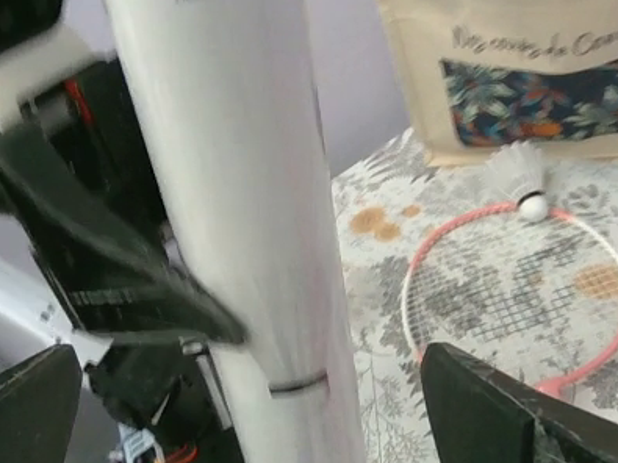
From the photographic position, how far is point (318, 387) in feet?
0.857

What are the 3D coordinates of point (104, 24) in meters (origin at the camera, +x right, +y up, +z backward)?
(-0.236, 0.238, -0.703)

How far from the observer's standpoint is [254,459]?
289 mm

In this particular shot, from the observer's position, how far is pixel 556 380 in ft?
1.636

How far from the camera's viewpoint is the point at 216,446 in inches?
23.68

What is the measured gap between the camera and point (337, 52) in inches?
32.63

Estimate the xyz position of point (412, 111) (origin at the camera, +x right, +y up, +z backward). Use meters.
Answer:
(0.119, 0.139, -0.744)

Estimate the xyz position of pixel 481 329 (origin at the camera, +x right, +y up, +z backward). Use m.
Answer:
(0.160, -0.092, -0.582)

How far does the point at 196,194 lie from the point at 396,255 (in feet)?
1.670

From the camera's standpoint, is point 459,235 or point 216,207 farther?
point 459,235

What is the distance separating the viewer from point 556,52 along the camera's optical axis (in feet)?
1.836

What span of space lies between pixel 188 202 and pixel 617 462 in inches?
6.47

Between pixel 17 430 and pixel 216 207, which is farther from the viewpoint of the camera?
pixel 216 207

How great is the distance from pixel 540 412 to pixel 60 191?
0.191 m

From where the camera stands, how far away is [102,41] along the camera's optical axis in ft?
2.335

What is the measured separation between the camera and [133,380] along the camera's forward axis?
533 millimetres

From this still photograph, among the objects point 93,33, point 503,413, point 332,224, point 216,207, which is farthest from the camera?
point 93,33

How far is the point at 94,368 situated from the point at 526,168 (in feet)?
1.522

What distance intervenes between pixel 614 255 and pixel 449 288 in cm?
14.9

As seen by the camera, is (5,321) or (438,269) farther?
(438,269)

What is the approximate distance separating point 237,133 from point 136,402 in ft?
1.303

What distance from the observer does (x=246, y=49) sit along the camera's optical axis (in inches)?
7.57

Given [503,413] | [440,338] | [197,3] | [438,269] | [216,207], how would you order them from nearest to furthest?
[503,413] < [197,3] < [216,207] < [440,338] < [438,269]
